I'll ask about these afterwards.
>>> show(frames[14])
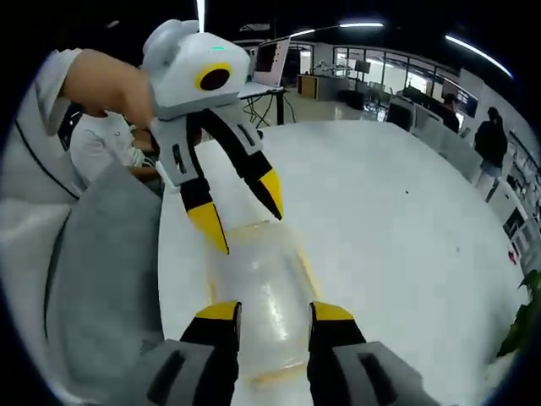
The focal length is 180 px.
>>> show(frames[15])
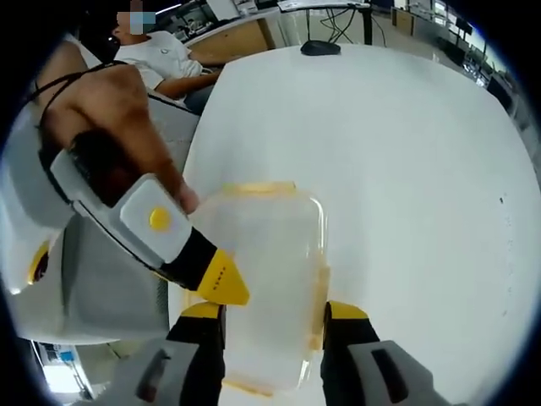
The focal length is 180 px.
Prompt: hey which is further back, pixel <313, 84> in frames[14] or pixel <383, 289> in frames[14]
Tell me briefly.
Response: I think pixel <313, 84> in frames[14].

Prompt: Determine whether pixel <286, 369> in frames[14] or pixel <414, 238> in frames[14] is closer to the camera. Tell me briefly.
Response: That would be pixel <286, 369> in frames[14].

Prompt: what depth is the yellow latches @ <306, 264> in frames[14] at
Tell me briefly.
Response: 264 mm.

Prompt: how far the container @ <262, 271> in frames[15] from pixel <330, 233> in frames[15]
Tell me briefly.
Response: Looks like 87 mm.

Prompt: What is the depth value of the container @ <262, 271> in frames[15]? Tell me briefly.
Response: That's 195 mm.

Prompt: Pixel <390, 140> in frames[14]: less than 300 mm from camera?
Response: No.

